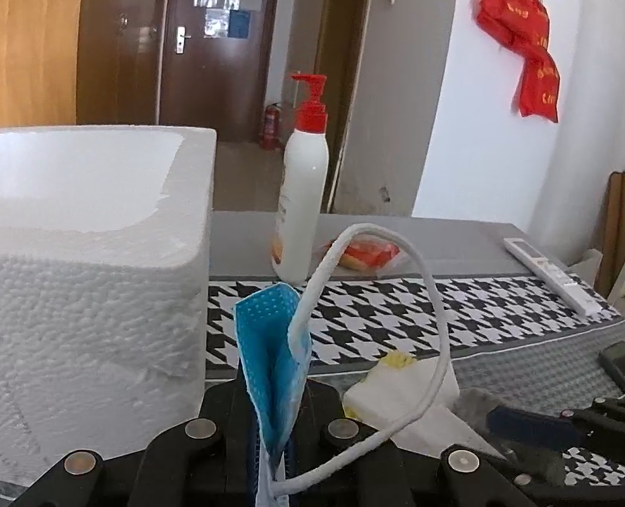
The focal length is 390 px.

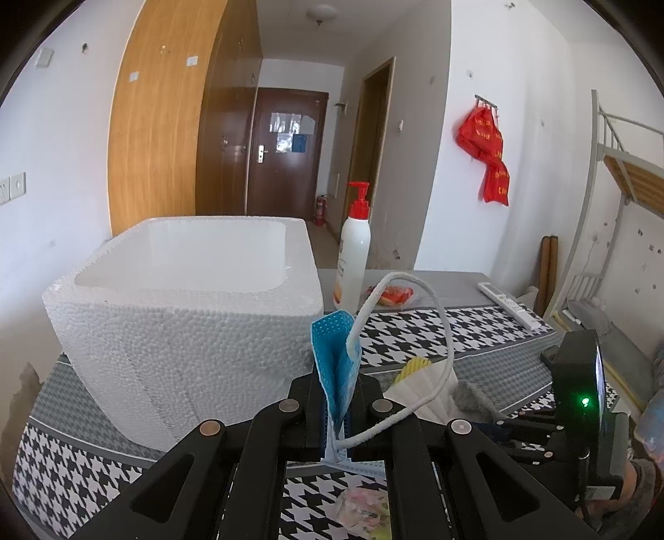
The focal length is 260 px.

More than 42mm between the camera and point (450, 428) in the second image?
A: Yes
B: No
A
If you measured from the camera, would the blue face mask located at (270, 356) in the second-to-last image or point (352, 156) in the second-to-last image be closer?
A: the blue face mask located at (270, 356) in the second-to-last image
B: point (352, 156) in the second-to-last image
A
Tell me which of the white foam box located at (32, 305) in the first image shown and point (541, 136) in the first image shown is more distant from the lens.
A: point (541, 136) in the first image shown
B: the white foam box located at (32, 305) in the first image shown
A
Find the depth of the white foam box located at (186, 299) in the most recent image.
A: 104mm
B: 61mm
A
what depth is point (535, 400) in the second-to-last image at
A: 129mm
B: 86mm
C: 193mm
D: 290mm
D
